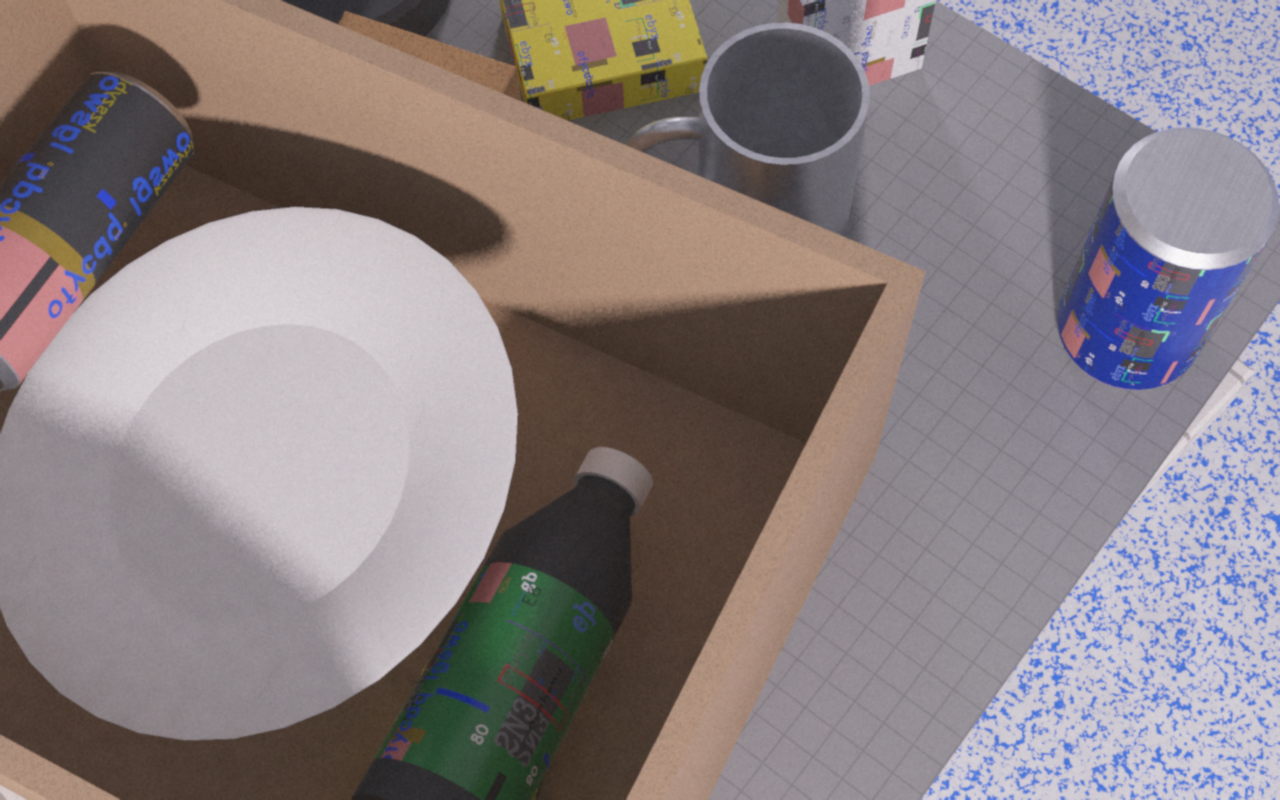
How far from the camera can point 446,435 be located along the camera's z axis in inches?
25.89

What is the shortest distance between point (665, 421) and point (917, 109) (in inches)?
8.28

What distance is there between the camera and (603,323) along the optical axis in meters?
0.77

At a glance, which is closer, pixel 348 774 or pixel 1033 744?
pixel 348 774

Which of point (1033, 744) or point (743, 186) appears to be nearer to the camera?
point (743, 186)

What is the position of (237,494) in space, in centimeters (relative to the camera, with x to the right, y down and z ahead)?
(-15.6, 3.7, 67.5)

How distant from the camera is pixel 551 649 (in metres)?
0.65

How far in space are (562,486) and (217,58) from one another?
0.773 feet

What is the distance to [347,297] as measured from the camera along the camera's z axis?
69.4cm

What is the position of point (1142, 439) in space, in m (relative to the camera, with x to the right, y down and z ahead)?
(0.226, 0.018, 0.782)

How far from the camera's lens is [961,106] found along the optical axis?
0.86 meters

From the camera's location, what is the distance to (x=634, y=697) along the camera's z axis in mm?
734

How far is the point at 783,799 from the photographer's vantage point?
71.8 cm

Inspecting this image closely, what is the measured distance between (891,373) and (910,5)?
0.23 meters

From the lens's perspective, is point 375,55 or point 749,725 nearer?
point 375,55

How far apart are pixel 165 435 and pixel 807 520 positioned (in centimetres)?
26.4

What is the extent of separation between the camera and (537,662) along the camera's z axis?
647mm

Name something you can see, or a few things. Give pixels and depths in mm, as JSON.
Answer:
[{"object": "can", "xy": [1165, 256], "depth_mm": 686}, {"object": "bottle", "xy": [519, 648], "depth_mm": 647}]
